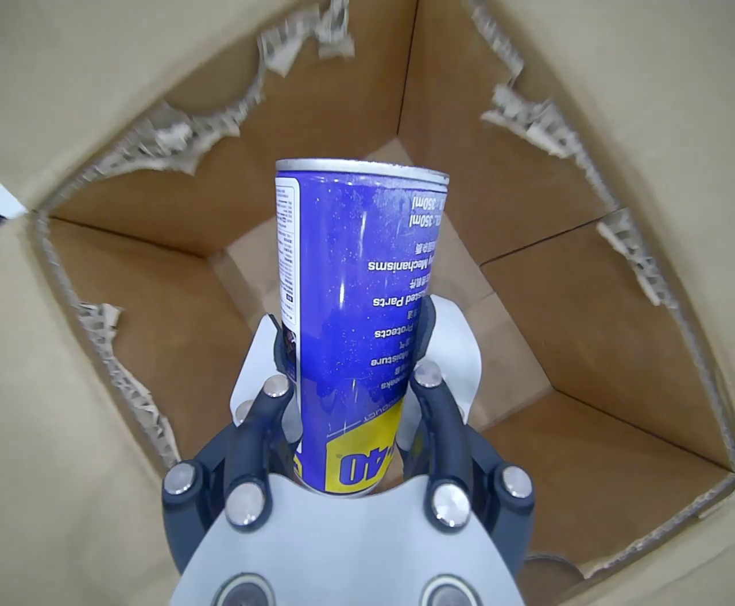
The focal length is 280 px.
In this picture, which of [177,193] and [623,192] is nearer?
[623,192]

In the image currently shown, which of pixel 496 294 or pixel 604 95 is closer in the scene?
pixel 604 95

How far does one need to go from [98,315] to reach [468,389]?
0.175 metres

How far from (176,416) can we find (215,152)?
0.151 m

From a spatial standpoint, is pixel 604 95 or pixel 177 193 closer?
pixel 604 95

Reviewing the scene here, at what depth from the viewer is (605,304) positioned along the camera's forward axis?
140mm

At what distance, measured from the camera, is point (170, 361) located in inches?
6.55

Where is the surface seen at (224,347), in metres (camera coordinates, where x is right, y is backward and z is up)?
(-0.114, -0.227, -0.040)

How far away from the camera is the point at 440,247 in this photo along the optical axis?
0.898ft

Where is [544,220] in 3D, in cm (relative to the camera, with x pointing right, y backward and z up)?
(9.7, -14.7, 4.2)

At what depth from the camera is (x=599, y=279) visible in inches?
5.29

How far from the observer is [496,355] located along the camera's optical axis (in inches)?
10.74

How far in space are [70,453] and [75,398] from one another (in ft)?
0.077

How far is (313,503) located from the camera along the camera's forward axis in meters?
0.060

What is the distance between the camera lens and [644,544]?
0.119m

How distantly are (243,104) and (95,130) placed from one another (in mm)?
70

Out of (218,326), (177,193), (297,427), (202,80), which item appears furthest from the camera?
(218,326)

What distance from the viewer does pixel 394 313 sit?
0.094 meters

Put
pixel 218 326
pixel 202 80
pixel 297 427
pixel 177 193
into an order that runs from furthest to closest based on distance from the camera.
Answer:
pixel 218 326
pixel 177 193
pixel 202 80
pixel 297 427

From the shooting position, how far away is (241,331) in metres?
0.267

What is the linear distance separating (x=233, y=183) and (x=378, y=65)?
122 millimetres

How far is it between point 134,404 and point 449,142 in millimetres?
236

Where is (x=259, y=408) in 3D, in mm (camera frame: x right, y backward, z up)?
(-30, -81, -32)
